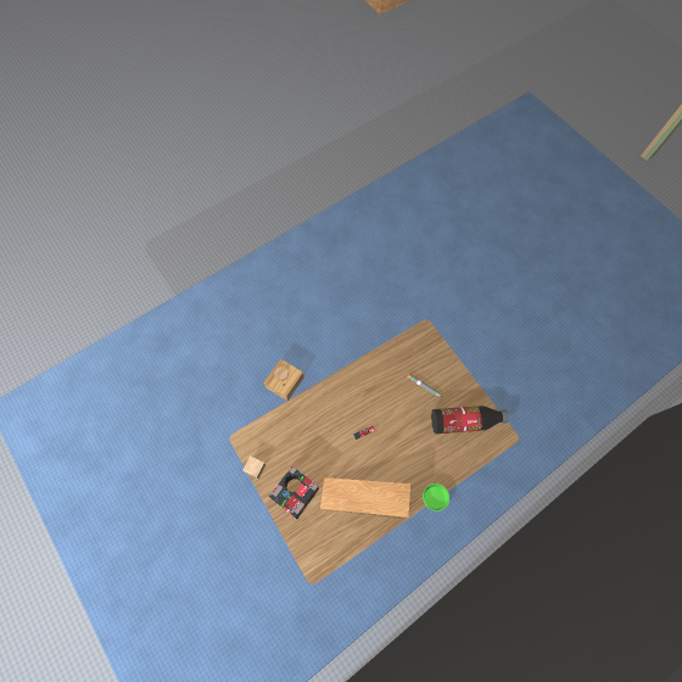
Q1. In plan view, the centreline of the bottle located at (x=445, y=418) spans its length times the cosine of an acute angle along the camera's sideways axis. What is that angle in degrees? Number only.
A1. 5

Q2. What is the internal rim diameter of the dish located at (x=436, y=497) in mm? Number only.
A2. 54

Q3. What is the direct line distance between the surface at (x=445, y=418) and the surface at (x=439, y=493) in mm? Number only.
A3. 166

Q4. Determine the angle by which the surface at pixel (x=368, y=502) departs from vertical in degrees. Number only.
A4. 67

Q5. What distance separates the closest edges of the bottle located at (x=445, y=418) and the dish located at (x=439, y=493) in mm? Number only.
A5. 108

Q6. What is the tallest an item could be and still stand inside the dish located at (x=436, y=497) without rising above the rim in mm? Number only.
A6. 19

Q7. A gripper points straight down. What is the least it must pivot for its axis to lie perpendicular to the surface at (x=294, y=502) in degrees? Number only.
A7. 1

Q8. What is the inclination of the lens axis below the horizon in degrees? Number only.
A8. 67

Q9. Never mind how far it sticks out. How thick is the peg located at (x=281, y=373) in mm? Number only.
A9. 32

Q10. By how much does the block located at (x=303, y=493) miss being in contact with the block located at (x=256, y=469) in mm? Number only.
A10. 52

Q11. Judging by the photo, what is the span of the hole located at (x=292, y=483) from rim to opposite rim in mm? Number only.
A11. 35

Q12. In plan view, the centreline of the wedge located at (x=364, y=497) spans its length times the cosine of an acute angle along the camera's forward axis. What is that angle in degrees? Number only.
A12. 86

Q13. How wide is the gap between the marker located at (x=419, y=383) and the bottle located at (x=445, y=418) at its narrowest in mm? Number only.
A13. 38

